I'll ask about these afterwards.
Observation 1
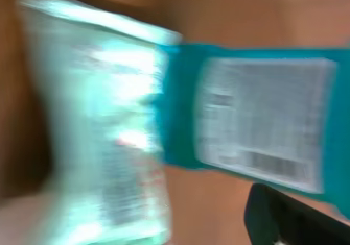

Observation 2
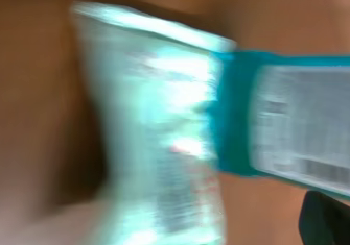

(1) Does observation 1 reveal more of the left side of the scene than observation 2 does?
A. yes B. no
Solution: B
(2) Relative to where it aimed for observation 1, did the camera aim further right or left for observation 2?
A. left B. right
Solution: A
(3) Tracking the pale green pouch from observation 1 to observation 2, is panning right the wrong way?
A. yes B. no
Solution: B
